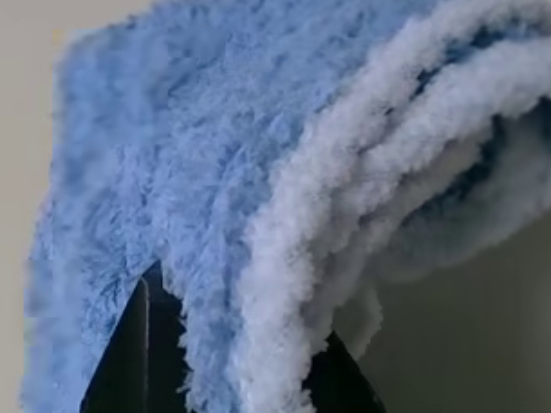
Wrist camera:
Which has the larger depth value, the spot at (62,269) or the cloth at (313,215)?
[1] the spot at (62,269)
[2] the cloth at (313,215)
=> 1
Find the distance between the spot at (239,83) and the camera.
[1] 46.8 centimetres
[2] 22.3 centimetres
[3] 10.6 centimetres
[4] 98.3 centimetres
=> 3
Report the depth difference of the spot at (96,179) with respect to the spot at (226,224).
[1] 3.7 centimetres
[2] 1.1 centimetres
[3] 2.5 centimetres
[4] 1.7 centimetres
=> 1
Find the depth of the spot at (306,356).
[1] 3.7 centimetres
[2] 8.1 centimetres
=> 2
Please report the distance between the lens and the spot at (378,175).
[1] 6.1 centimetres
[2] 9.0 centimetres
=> 2
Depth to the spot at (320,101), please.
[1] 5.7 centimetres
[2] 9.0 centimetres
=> 2
